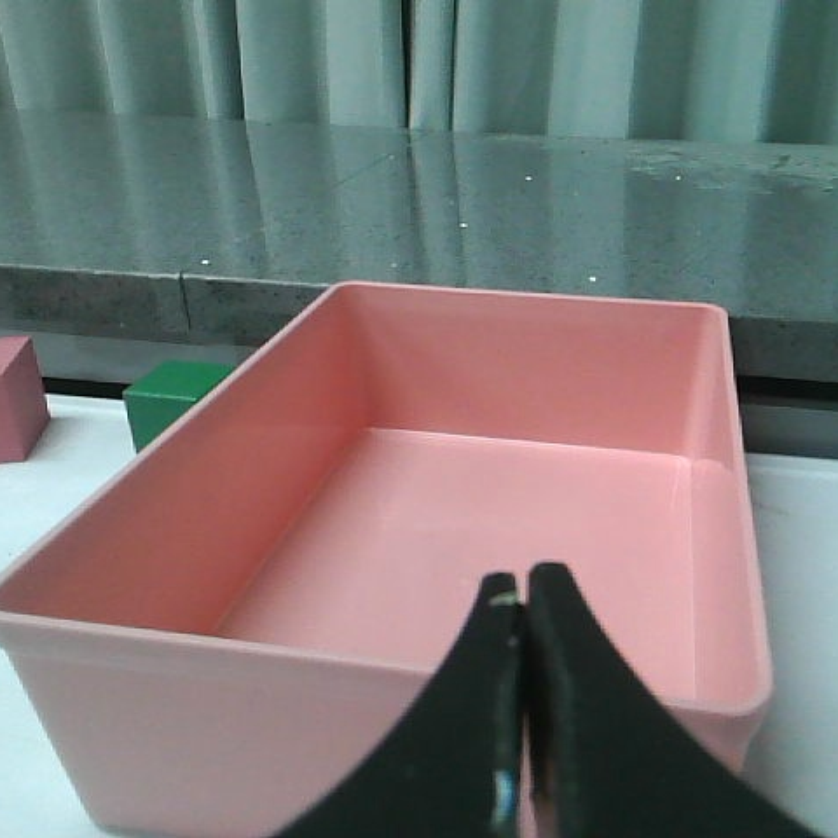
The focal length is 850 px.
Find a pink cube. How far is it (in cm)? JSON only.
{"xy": [7, 411], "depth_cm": 52.8}
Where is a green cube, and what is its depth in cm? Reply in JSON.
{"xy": [159, 397], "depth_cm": 49.1}
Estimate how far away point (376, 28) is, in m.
0.951
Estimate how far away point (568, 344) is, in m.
0.512
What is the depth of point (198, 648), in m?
0.247
